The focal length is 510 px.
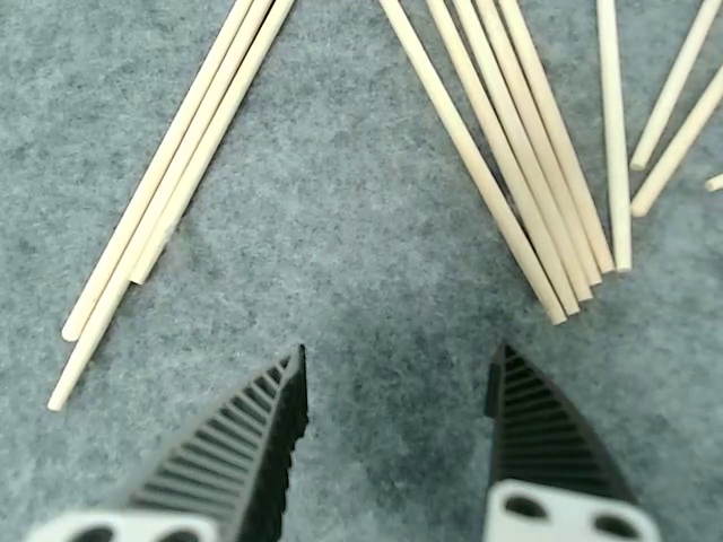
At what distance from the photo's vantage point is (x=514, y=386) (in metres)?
0.10

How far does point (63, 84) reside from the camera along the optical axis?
177 millimetres

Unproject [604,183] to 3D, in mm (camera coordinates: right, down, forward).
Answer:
(79, -25, 159)

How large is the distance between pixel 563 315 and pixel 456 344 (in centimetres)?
3.1

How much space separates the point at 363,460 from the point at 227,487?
0.225 feet

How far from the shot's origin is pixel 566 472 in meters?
0.08

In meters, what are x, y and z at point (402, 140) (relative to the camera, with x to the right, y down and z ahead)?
(0.017, -0.040, 0.165)

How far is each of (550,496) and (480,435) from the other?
7.7 centimetres

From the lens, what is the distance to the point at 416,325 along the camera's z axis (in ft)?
0.50

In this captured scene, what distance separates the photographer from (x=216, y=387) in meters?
0.15

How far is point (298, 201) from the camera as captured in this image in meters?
0.16

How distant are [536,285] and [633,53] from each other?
0.09m

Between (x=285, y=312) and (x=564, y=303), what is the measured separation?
0.08m

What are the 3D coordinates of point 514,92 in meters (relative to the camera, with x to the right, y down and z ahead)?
(0.052, -0.055, 0.164)

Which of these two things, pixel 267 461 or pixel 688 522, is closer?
pixel 267 461

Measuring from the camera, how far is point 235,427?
0.10m

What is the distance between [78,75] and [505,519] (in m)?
0.19

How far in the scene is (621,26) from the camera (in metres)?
0.17

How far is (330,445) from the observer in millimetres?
146

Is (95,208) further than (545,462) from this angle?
Yes

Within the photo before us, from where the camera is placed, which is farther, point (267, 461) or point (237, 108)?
point (237, 108)
